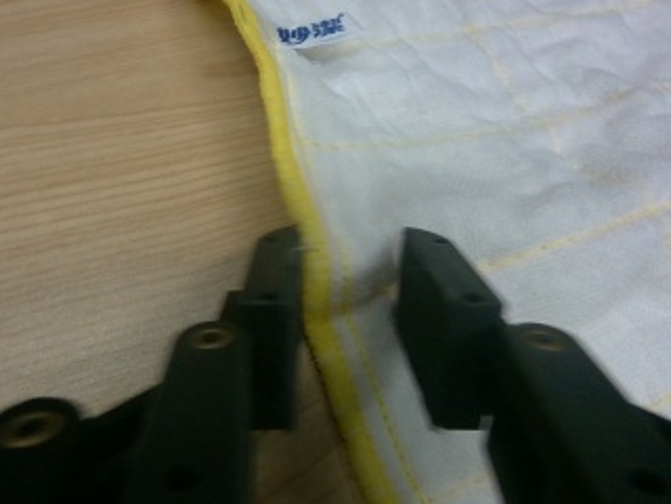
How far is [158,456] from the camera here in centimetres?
4.9

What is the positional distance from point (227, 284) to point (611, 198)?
0.389 ft

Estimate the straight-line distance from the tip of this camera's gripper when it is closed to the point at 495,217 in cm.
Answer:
4.1

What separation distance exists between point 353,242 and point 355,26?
91mm

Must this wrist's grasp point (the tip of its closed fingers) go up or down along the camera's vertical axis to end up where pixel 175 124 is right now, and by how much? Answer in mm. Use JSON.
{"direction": "up", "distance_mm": 45}

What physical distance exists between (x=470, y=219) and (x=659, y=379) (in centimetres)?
6.2

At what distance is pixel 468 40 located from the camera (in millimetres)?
169

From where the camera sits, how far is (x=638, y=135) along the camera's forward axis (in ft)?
0.522

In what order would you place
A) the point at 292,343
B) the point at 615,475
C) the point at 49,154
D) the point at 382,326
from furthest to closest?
the point at 49,154
the point at 382,326
the point at 292,343
the point at 615,475

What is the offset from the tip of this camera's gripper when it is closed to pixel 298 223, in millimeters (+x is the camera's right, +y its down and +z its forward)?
(-11, -14, -12)

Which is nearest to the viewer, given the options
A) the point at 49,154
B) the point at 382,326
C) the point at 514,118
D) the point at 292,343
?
the point at 292,343

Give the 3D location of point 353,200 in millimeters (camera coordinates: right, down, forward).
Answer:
(4, -12, 111)

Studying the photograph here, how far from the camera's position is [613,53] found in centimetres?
17.9

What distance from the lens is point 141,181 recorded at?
0.122 m

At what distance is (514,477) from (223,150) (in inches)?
4.21

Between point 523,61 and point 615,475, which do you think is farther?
point 523,61

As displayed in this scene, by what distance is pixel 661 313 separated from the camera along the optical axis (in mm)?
127

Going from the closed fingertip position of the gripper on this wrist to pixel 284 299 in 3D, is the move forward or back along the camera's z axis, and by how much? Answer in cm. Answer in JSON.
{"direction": "back", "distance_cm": 3.9}

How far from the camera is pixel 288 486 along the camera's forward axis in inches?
3.70

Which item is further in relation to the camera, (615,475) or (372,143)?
(372,143)

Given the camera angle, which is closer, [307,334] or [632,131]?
[307,334]

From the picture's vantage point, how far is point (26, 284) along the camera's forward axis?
0.104m

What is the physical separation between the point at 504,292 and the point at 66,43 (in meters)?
0.151

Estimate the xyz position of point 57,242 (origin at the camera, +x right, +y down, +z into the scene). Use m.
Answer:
(-0.070, -0.002, 0.110)

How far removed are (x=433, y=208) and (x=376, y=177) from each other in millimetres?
16

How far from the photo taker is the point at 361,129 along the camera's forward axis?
12.9 cm

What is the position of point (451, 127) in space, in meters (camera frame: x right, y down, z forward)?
(0.034, -0.037, 0.137)
